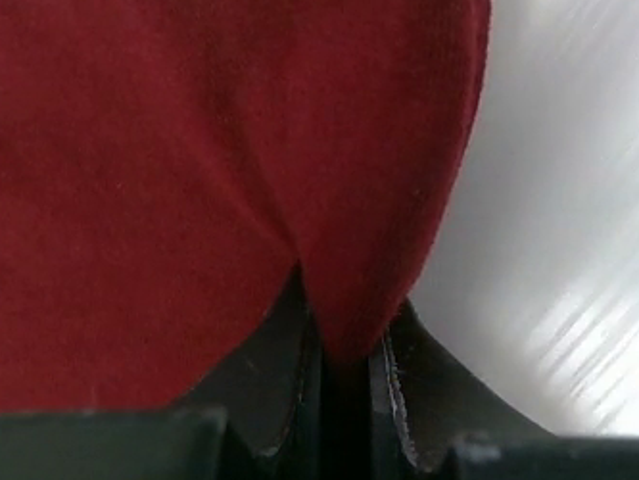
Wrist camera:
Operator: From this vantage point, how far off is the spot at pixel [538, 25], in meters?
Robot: 0.134 meters
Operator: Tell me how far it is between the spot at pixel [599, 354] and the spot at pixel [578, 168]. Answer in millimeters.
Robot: 40 millimeters
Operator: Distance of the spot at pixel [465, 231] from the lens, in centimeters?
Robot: 15.2 centimeters
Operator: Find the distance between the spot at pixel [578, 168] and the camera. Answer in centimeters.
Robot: 14.1 centimeters
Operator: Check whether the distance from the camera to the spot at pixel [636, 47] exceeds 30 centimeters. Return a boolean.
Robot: false
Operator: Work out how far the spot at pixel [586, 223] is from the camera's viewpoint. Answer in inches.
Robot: 5.7 inches
